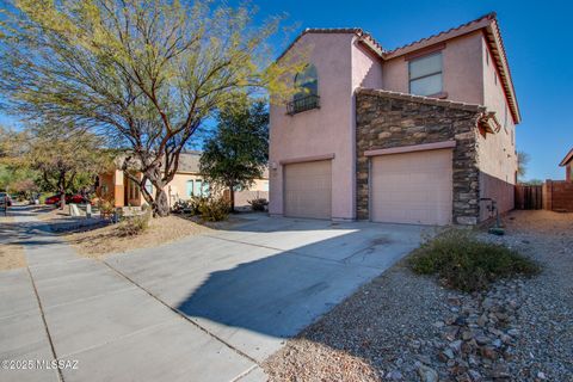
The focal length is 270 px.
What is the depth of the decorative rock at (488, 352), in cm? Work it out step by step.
Edge pixels: (481, 352), (497, 352)
True size ≈ 14.0 cm
Apparent size = 497 − 481 = 16 px
Distance from the camera = focal length × true size / apparent size = 270 × 14.0 / 16 = 236.2 cm
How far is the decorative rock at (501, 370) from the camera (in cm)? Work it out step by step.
Edge pixels: (491, 371), (509, 371)
True size ≈ 14.5 cm
Apparent size = 509 − 491 = 18 px
Distance from the camera = focal length × true size / apparent size = 270 × 14.5 / 18 = 217.5 cm
